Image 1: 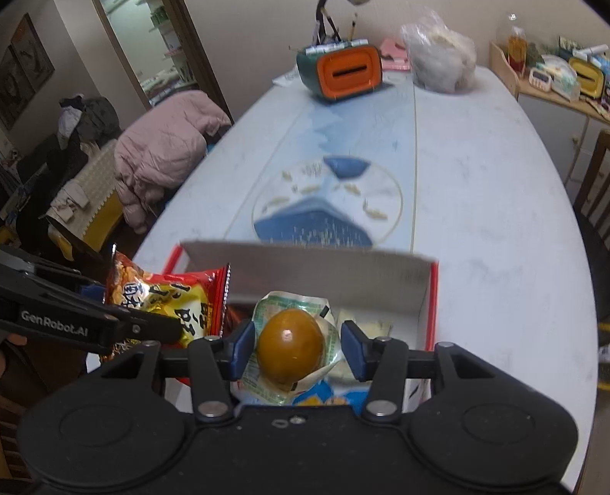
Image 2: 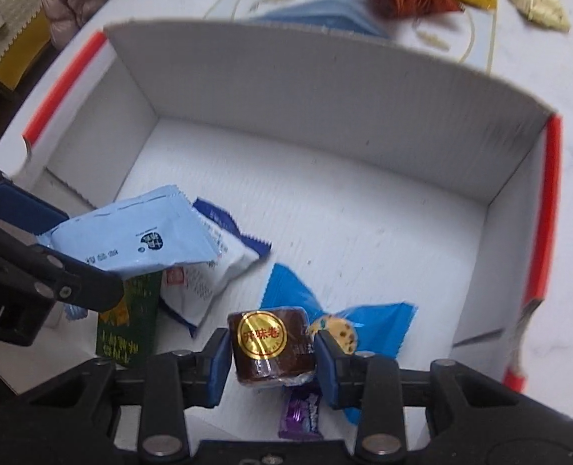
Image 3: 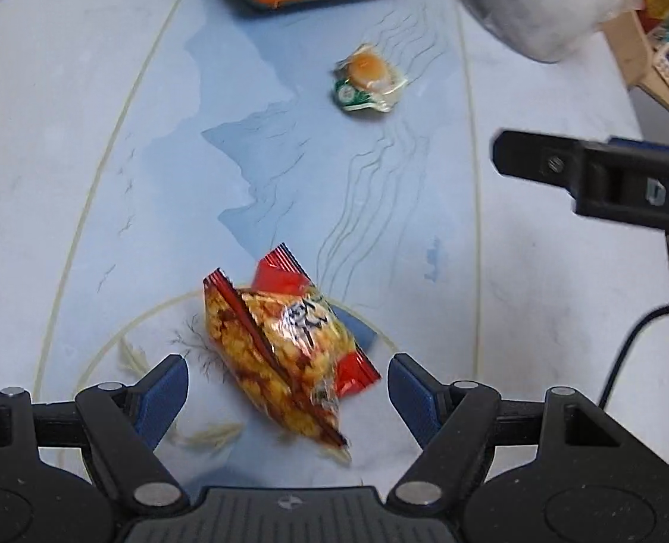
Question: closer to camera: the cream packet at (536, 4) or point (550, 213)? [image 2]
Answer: point (550, 213)

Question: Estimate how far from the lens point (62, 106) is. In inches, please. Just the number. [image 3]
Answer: 11

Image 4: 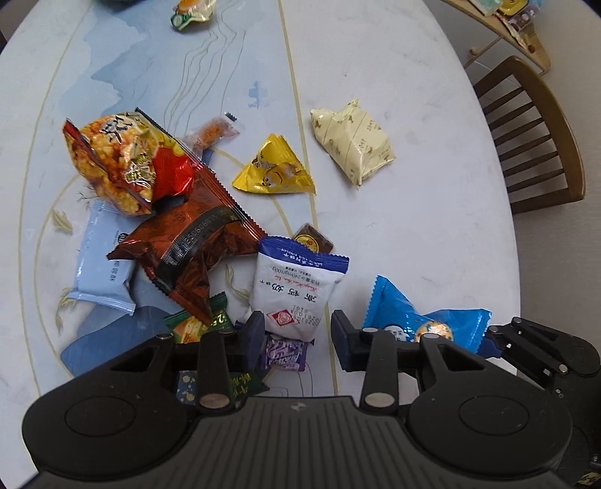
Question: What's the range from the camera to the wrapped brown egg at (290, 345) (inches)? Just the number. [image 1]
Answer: 5

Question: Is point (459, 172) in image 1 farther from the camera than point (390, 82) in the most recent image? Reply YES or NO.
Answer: YES.

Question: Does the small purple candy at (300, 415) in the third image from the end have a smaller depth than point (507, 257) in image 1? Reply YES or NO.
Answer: YES.

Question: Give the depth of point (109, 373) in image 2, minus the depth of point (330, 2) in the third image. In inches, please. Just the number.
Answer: -12

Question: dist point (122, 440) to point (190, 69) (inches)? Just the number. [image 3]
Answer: 12

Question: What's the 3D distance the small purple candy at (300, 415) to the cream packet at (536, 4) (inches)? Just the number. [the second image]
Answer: 17

